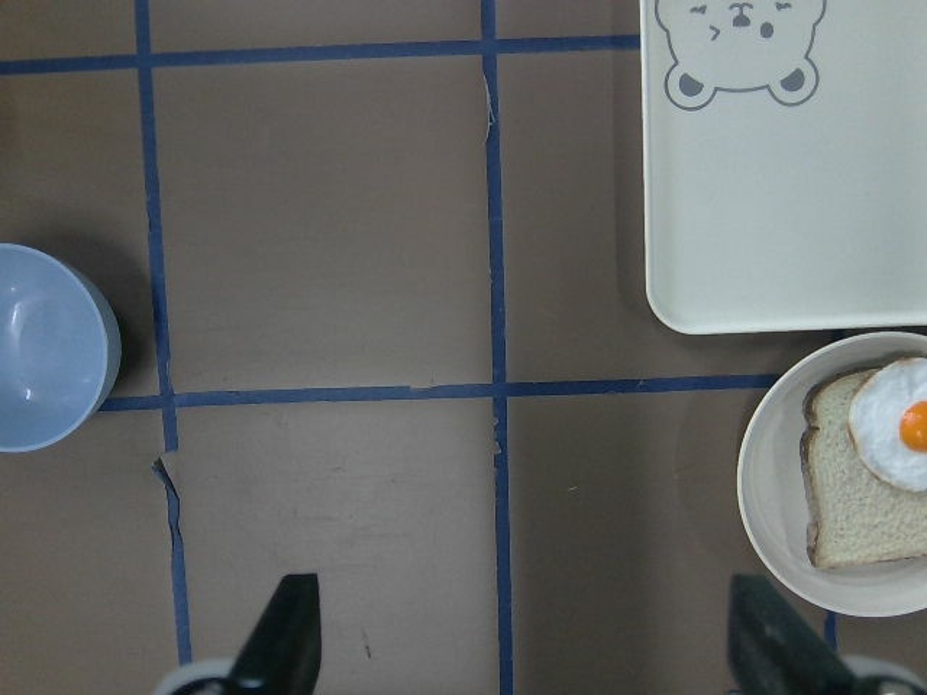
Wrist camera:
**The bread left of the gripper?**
no

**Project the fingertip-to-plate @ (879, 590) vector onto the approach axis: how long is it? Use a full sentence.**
Ignoring sideways offset, the plate @ (879, 590) is ahead of the fingertips along the gripper's axis by 0.302 meters.

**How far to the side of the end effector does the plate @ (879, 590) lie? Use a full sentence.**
The lateral move that lines the hand up with the plate @ (879, 590) is 0.282 meters to the right.

